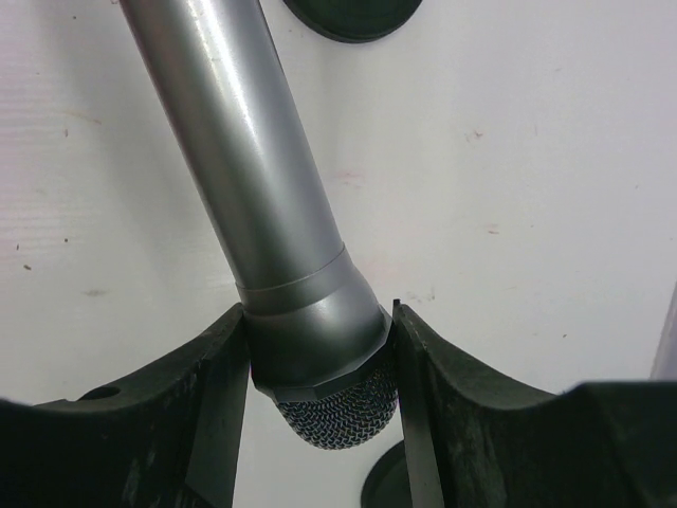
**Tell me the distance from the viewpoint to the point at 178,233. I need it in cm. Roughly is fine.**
It's roughly 25 centimetres from the lens.

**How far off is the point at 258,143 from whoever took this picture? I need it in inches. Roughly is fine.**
4 inches or so.

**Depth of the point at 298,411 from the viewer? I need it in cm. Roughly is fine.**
12 centimetres or so.

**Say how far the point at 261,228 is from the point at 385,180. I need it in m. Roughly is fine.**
Around 0.20 metres.

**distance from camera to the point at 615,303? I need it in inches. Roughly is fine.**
Close to 18 inches.

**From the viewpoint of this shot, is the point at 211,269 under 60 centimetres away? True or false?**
true

